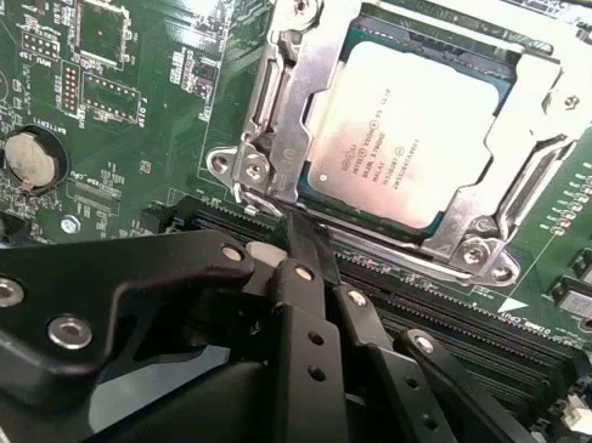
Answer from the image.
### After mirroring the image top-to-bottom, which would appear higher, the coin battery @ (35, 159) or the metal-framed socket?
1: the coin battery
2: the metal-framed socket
1: the coin battery

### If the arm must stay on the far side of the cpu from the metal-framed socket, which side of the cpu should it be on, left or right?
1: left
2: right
2: right

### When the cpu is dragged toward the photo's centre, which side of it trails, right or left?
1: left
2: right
2: right

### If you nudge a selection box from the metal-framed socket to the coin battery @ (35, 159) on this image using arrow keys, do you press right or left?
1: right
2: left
2: left

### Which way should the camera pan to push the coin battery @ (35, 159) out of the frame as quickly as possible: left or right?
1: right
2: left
1: right

